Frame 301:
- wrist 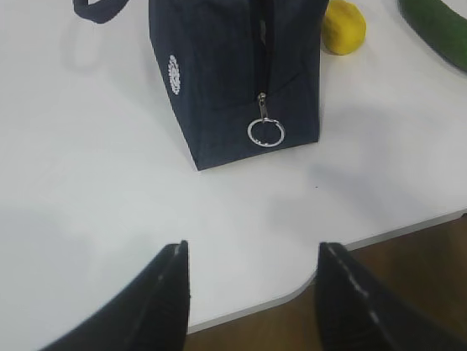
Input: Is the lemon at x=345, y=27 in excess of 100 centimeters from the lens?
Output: no
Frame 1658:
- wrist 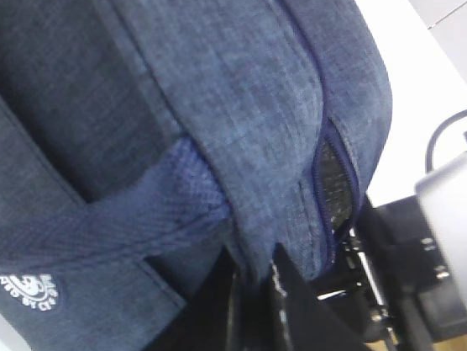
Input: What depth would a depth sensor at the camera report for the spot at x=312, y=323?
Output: Relative to the camera, the spot at x=312, y=323 sits at a depth of 7.7 centimeters.
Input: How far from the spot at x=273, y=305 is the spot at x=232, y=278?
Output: Straight-line distance, the spot at x=232, y=278 to the spot at x=273, y=305: 1.3 centimeters.
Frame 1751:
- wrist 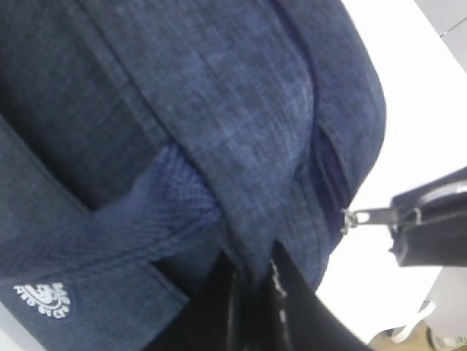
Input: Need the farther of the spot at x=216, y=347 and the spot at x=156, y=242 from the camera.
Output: Of the pair the spot at x=216, y=347 and the spot at x=156, y=242, the one farther out is the spot at x=156, y=242.
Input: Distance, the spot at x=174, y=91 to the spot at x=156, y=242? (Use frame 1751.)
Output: The 3D distance between the spot at x=174, y=91 and the spot at x=156, y=242 comes to 3.7 centimeters.
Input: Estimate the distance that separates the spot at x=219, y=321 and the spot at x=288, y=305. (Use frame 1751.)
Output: The spot at x=219, y=321 and the spot at x=288, y=305 sit about 1.5 centimeters from each other.
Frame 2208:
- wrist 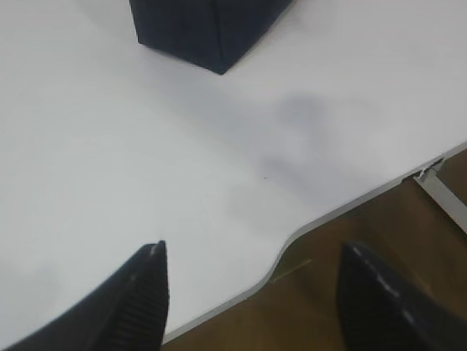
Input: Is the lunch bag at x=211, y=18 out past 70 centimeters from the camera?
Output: no
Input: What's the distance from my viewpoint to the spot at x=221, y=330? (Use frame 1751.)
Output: The distance between the lens and the spot at x=221, y=330 is 7.6 centimeters.
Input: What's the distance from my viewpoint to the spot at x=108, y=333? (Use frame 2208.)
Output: The distance between the lens and the spot at x=108, y=333 is 7.6 centimeters.
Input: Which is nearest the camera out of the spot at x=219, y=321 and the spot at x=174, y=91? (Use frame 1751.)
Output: Of the two, the spot at x=219, y=321 and the spot at x=174, y=91, the one nearest the camera is the spot at x=219, y=321.
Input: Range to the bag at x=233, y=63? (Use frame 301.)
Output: The range from the camera to the bag at x=233, y=63 is 28.0 centimeters.
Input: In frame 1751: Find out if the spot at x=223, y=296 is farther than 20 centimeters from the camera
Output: no
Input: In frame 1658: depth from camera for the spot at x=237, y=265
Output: Along the camera's viewing axis, the spot at x=237, y=265 is 9.9 centimeters out.
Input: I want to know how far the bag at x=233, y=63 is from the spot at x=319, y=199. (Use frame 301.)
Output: A string stretched from the bag at x=233, y=63 to the spot at x=319, y=199 would measure 13.0 centimeters.
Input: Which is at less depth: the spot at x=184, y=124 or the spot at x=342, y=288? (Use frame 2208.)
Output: Between the spot at x=184, y=124 and the spot at x=342, y=288, the one closer to the camera is the spot at x=342, y=288.
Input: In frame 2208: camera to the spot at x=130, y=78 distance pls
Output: The distance from the camera to the spot at x=130, y=78 comes out to 45.1 centimeters.
